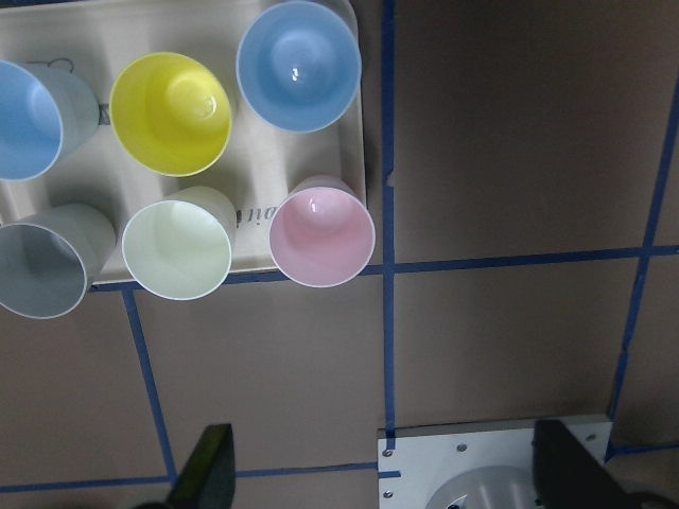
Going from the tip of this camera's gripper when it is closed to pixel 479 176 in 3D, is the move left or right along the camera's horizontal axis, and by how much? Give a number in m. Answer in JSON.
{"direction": "right", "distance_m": 0.105}

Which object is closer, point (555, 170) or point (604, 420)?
point (555, 170)

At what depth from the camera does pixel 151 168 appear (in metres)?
0.324

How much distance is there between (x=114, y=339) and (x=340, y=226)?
0.813 feet

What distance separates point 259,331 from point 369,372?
11.9 centimetres

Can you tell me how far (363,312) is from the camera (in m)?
0.470

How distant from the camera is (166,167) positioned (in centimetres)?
33.3

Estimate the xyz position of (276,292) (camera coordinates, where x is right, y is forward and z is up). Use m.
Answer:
(-0.062, 0.458, -0.033)

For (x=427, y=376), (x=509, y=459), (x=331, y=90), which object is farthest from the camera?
(x=509, y=459)

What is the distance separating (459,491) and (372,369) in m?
0.174

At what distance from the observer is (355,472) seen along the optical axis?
0.548 metres

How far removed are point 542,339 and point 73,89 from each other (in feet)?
1.508

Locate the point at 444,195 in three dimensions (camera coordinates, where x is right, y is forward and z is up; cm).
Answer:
(8.8, 42.8, 5.3)

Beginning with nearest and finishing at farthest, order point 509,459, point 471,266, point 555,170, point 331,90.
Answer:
point 331,90 → point 555,170 → point 471,266 → point 509,459

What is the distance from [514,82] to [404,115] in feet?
0.296

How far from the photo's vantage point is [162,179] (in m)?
0.408

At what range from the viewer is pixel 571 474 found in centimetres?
12.1

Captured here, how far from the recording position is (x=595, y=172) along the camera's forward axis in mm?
425

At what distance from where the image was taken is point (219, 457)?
0.426 ft

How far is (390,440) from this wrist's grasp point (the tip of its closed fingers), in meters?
0.391

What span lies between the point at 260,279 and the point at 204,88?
0.170 metres

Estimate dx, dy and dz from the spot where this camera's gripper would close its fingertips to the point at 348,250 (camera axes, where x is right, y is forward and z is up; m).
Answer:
(-0.008, 0.221, 0.062)

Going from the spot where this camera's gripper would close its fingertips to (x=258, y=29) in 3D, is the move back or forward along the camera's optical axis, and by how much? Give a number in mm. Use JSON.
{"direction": "forward", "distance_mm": 143}

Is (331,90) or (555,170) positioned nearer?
(331,90)

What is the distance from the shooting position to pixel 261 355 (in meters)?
0.486

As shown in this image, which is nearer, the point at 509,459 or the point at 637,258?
the point at 637,258

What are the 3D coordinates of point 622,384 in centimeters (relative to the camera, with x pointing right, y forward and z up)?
(29.5, 51.8, -13.5)
